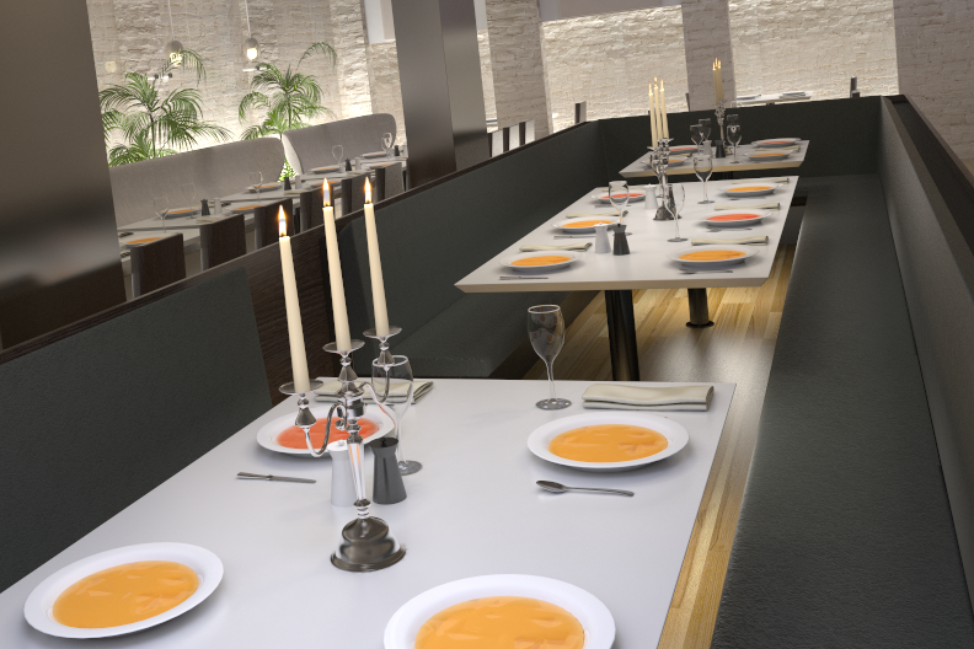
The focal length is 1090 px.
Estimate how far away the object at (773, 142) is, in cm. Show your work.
Endpoints: (753, 143), (800, 141)
Actual size ≈ 32.5 cm
Apparent size = √((800 - 753)² + (143 - 141)²) = 47 px
Depth = focal length × actual size / apparent size = 1090 × 32.5 / 47 = 753.7 cm
